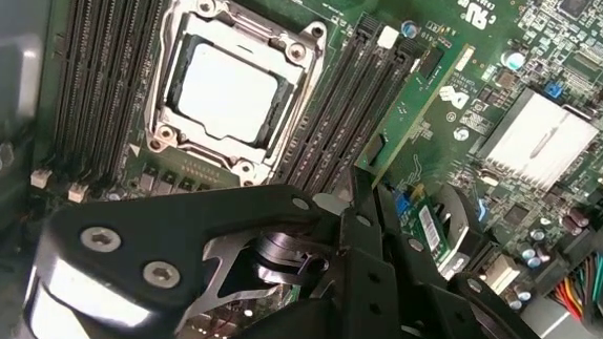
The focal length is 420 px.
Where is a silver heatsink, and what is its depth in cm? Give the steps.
Position in the image: (537, 140)
Edge pixels: (513, 176), (563, 108)
Span in pixels = √((563 - 513)² + (176 - 108)²) = 84 px
Actual span ≈ 4.3 cm
Distance from the camera = focal length · actual span / span in pixels = 420 · 4.3 / 84 = 21.5 cm
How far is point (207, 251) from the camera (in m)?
0.09
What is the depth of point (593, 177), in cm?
24.2
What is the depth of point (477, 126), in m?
0.23
